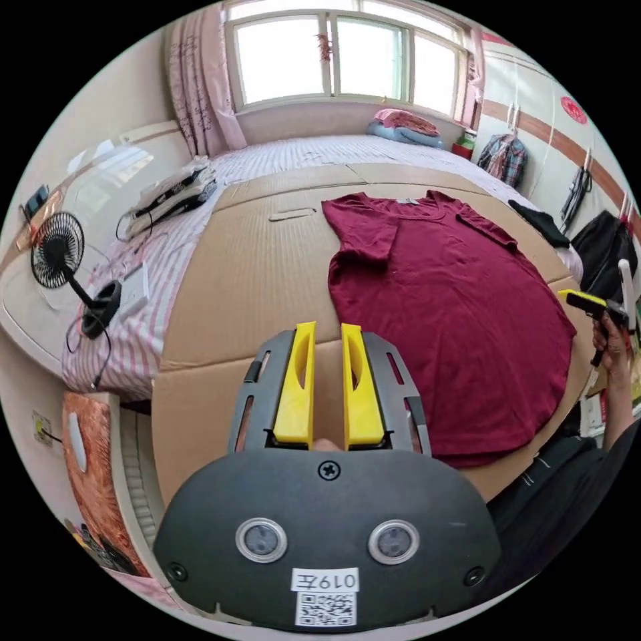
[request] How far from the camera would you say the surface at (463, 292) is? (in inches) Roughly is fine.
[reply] Roughly 12 in
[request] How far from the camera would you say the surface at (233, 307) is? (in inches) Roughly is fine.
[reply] Roughly 14 in
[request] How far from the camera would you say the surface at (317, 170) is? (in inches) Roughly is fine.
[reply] Roughly 29 in
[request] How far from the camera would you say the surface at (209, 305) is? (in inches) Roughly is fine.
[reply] Roughly 14 in
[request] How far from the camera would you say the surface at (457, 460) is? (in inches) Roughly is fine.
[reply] Roughly 7 in
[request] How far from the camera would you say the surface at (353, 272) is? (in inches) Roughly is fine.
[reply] Roughly 14 in
